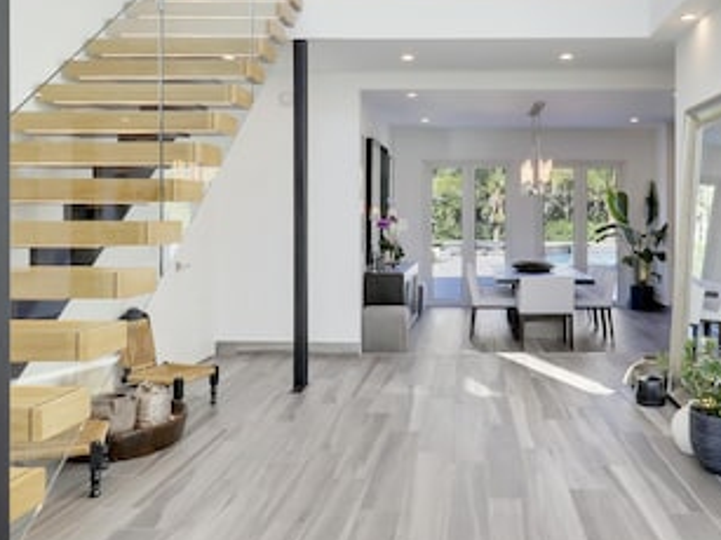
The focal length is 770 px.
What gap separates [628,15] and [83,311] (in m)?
4.38

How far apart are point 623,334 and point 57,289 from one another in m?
6.94

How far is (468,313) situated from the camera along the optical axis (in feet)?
35.8

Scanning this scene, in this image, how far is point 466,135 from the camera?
12067mm

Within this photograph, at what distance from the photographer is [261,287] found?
299 inches

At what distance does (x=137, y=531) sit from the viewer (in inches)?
139

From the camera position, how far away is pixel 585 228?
1208 centimetres

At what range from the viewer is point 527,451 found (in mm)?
4380

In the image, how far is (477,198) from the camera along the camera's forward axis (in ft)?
40.1

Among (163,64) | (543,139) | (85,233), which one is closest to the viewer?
(85,233)

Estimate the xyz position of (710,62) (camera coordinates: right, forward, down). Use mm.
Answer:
(2400, 4922, -1424)

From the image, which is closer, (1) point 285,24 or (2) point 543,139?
(1) point 285,24

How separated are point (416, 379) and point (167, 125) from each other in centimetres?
319

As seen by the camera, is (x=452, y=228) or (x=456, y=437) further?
(x=452, y=228)

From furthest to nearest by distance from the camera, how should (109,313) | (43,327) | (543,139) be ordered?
(543,139), (109,313), (43,327)

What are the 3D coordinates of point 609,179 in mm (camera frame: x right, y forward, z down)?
(4048, 11985, -1468)

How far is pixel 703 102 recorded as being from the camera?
16.8 feet

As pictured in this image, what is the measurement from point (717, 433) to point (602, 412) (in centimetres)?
137

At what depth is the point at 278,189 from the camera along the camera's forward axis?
752 centimetres

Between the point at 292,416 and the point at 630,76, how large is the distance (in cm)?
454

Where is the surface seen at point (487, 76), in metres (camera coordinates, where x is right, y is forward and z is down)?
(1.26, 7.37, -1.92)

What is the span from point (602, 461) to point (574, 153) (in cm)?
857

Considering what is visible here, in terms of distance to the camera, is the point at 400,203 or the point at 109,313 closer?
the point at 109,313
